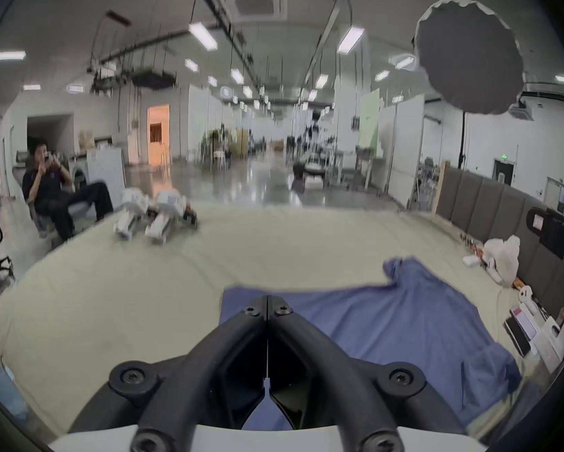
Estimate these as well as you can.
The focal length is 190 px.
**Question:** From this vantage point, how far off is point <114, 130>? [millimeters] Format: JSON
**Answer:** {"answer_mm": 4534}

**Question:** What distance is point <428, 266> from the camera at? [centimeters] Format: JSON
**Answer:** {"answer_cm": 57.1}

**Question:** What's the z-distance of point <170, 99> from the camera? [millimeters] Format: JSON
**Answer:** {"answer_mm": 5075}

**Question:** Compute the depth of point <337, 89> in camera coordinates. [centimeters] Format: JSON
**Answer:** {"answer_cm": 476.0}

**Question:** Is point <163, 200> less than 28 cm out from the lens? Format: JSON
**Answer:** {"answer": false}

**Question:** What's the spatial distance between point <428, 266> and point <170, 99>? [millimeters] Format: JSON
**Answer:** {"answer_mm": 7784}

